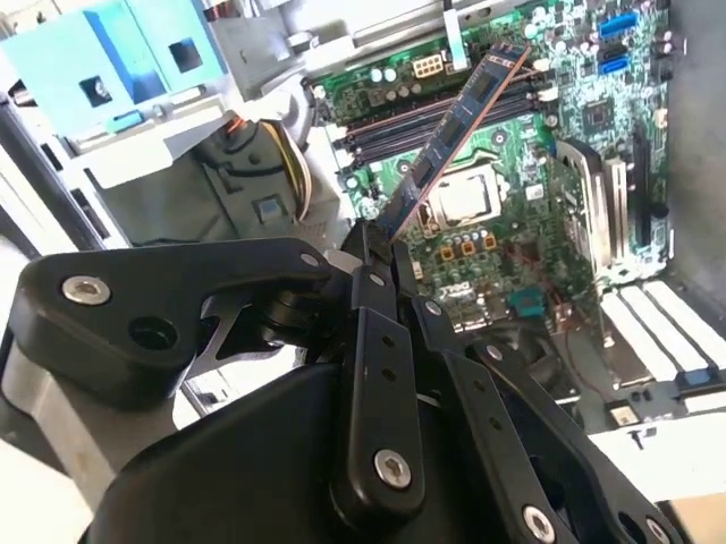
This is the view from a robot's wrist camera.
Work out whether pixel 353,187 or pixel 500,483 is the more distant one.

Pixel 353,187.

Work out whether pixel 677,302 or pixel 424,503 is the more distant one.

Pixel 677,302.

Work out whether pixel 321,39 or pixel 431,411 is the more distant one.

Pixel 321,39.

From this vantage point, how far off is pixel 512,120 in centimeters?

33 cm.

